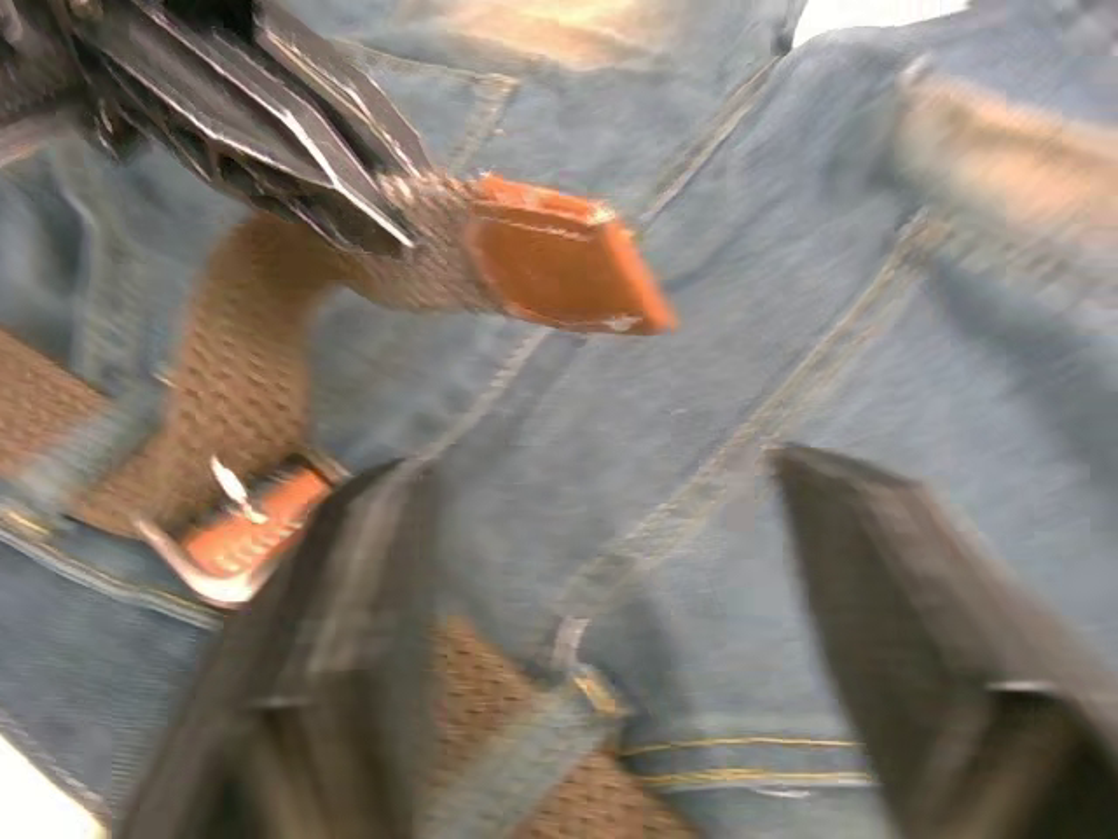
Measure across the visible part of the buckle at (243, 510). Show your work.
Actual span ≈ 4.0 cm
Edges: (176, 573), (305, 453)
Span in pixels = sqrt((305 - 176)^2 + (573 - 453)^2) = 176 px
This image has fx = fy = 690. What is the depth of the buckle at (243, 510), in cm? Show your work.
Distance = focal length * actual span / span in pixels = 690 * 4.0 / 176 = 15.7 cm
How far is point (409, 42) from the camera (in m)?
0.310
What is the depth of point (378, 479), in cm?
8.5
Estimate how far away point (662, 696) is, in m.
0.163
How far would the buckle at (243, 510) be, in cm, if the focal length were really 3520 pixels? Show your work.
Distance = focal length * actual span / span in pixels = 3520 * 4.0 / 176 = 80.0 cm
